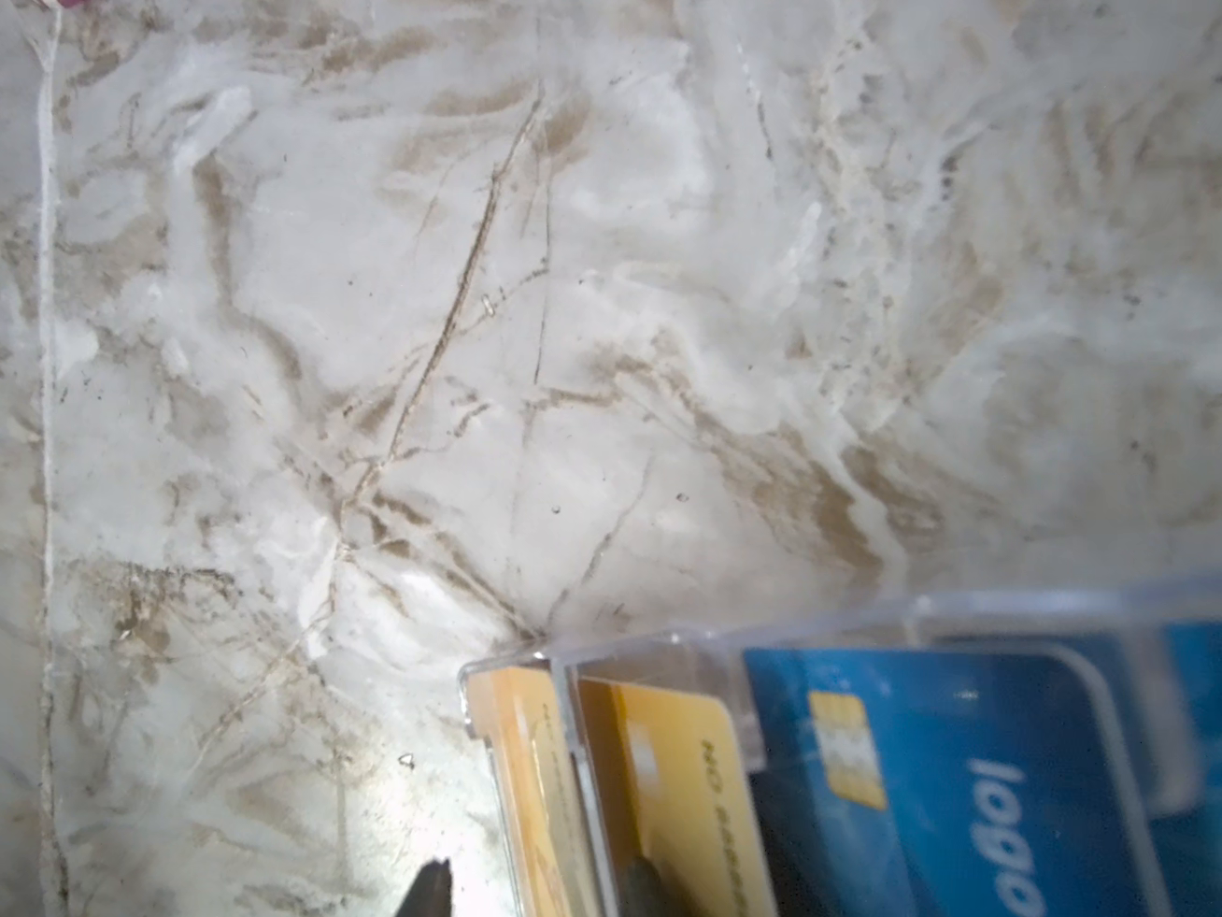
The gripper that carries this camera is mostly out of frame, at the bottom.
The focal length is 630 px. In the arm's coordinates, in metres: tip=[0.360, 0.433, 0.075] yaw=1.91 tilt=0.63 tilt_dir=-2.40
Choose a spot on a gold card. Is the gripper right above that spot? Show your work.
Gold card: pixel (521, 758)
Spot straight below the gripper: (559, 853)
Gap right in the picture ≈ -0.011 m
Gap up in the picture ≈ 0.012 m
Picture right, in the arm's axes = (cos(yaw), sin(yaw)) = (cos(1.91), sin(1.91)) = (-0.333, 0.943)
Picture up, in the arm's axes = (-sin(yaw), cos(yaw)) = (-0.943, -0.333)
Move = gap right × picture right + gap up × picture up = -0.011 × (-0.333, 0.943) + 0.012 × (-0.943, -0.333) = (-0.008, -0.014) m
Goal = tip + move = (0.360, 0.433) + (-0.008, -0.014) = (0.352, 0.419) m
Distance to move = √((-0.008)² + (-0.014)²) = 0.016 m
Lined up (within 0.02 m)? 0.016 < 0.02, so yes
